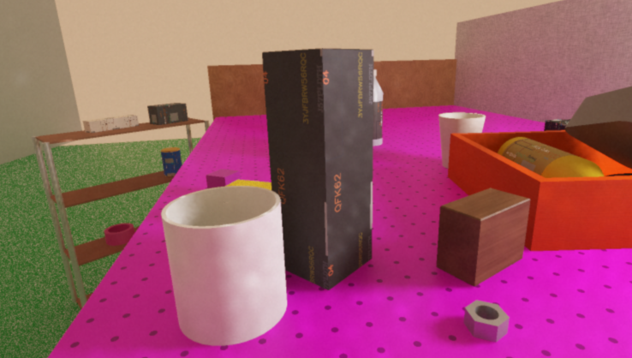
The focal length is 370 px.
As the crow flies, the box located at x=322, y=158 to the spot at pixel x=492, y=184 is 272 mm.
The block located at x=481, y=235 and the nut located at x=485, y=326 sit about 77 mm from each other.
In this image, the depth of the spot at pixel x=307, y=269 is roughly 333 mm.
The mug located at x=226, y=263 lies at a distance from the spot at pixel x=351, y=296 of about 120 mm.
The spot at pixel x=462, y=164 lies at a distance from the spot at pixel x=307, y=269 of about 331 mm.
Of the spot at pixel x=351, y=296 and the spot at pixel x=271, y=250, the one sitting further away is the spot at pixel x=351, y=296.
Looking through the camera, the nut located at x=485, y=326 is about 256 mm away.
